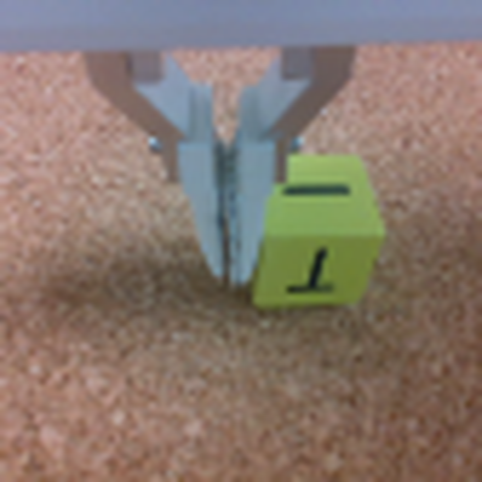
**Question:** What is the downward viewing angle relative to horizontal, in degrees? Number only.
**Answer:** 49

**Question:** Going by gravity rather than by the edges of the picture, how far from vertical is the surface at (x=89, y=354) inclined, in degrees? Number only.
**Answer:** 90

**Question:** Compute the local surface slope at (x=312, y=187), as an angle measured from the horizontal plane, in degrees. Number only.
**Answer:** 5

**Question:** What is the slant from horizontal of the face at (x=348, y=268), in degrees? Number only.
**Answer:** 87

